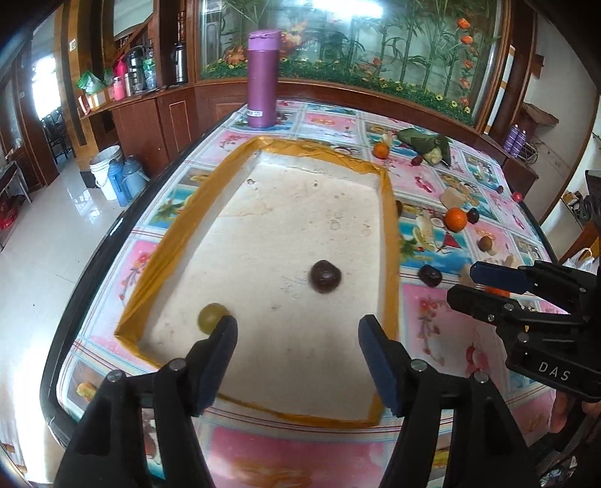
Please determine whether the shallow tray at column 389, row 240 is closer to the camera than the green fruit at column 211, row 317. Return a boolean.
False
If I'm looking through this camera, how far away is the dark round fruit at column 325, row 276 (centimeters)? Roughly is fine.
19
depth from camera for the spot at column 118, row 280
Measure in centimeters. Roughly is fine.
18
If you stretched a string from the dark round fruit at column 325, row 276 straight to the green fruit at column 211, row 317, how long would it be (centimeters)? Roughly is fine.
9
